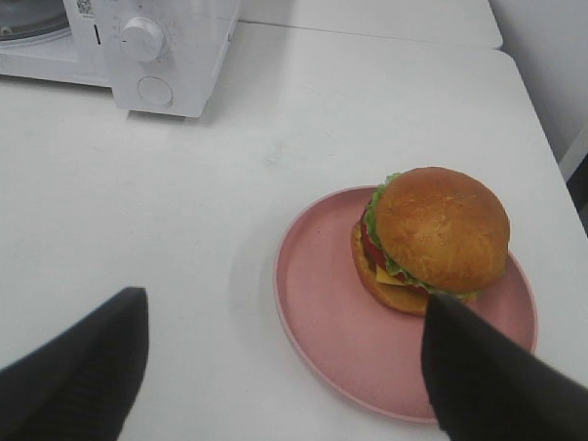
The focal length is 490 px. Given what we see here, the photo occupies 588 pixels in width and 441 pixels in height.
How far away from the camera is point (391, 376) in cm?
35.1

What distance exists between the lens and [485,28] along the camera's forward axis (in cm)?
68.6

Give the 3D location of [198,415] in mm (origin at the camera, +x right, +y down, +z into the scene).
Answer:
(-64, 129, 333)

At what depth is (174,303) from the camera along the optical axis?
386 mm

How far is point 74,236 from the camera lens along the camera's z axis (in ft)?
1.39

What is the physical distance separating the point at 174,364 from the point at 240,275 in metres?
0.09

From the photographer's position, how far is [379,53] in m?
0.63

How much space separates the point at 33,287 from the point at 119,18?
0.24 meters

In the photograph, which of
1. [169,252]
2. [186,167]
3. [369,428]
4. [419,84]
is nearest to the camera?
[369,428]

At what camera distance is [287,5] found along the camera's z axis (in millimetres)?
704

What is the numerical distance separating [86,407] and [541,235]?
44.9 cm

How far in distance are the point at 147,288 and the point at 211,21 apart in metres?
0.28

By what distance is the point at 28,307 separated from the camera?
38.2cm

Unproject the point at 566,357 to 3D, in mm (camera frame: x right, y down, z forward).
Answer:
(203, 102, 374)

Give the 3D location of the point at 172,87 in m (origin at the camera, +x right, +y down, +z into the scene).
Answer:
(-0.124, -0.136, 0.492)

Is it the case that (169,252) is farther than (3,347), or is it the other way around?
(169,252)

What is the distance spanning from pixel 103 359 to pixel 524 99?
0.61 metres

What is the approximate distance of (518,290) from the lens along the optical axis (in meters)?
0.38

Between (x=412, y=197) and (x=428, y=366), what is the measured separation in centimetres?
22.2

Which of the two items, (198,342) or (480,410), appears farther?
(198,342)

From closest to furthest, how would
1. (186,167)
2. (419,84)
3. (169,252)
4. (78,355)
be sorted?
1. (78,355)
2. (169,252)
3. (186,167)
4. (419,84)

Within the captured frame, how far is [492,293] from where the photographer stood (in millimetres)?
385
